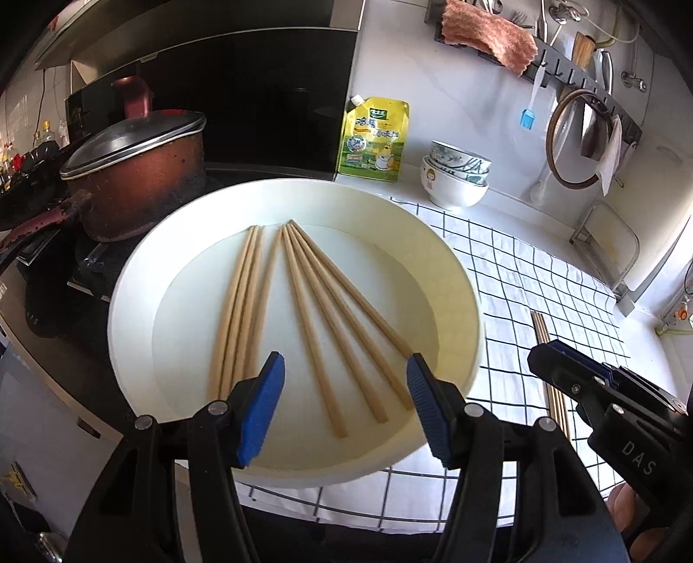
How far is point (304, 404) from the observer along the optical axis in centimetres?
17.1

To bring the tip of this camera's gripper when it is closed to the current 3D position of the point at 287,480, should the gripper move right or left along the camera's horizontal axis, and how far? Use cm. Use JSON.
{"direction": "left", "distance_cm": 2.5}

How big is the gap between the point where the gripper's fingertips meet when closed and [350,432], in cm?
6.9

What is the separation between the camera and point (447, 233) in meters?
0.393

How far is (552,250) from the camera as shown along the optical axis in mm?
471

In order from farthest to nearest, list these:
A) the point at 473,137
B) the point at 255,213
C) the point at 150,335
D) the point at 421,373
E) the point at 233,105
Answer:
the point at 473,137 → the point at 233,105 → the point at 255,213 → the point at 150,335 → the point at 421,373

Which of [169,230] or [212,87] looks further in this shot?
[212,87]

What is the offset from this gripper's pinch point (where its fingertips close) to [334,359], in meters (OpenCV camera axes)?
(-0.008, 0.018, 0.069)

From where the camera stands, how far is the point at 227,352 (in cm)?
18.3

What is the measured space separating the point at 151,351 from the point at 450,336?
0.824ft

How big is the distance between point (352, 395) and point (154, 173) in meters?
0.262

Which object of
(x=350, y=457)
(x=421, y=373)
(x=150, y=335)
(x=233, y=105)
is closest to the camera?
(x=421, y=373)

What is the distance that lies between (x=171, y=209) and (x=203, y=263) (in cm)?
6.9

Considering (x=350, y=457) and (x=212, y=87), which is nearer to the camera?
(x=350, y=457)

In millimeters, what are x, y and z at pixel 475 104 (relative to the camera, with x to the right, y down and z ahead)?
(261, -376, 390)

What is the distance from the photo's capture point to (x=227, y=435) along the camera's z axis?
0.066 m

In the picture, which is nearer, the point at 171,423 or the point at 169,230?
the point at 171,423

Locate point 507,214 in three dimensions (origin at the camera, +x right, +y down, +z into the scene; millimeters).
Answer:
(388, -183, 534)

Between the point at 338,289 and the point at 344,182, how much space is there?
302 mm

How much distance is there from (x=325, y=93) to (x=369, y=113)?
0.110m

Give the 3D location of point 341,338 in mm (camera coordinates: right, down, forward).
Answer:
(-4, 38, 211)

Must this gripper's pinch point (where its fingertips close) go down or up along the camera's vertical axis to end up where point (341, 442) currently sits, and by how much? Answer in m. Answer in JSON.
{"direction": "down", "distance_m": 0.067}

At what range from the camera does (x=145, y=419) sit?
61 millimetres

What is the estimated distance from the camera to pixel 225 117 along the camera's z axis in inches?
15.56

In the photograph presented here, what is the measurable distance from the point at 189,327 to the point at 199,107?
46.4 cm

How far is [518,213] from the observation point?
1.739ft

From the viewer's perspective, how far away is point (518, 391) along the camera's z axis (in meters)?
0.222
